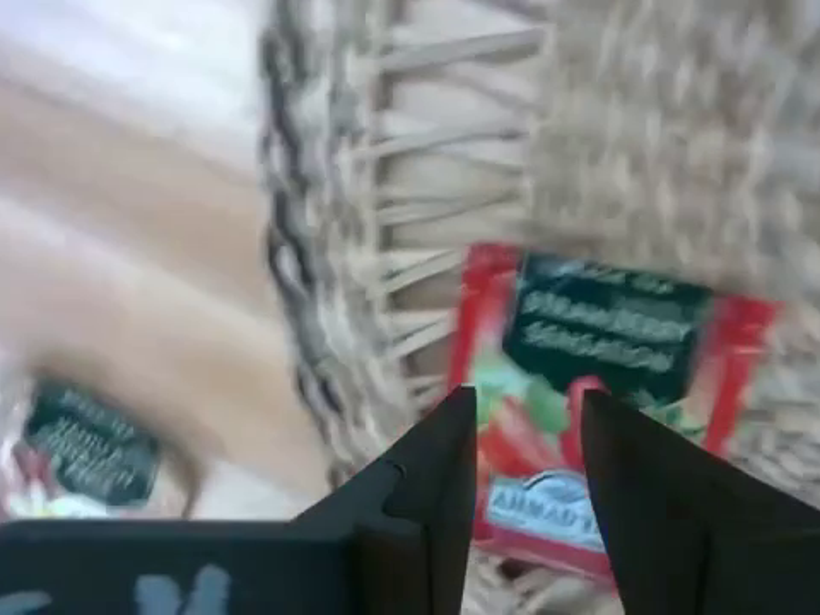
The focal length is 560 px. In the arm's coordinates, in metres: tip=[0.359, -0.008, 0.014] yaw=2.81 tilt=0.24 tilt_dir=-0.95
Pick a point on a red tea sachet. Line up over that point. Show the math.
Red tea sachet: pixel (629, 342)
Going straight down, the gripper lands at: (537, 383)
Offset right in the picture ≈ 0.019 m
Offset up in the picture ≈ 0.010 m
Picture right, in the arm's axes = (cos(yaw), sin(yaw)) = (cos(2.81), sin(2.81)) = (-0.946, 0.326)
Picture up, in the arm's axes = (-sin(yaw), cos(yaw)) = (-0.326, -0.946)
Move = offset right * picture right + offset up * picture up = 0.019 * (-0.946, 0.326) + 0.010 * (-0.326, -0.946) = (-0.021, -0.003) m
Goal = tip + move = (0.359, -0.008) + (-0.021, -0.003) = (0.338, -0.011) m
Distance to move = sqrt((-0.021)^2 + (-0.003)^2) = 0.021 m
Lined up already (within 0.02 m)? 0.021 >= 0.02, so no
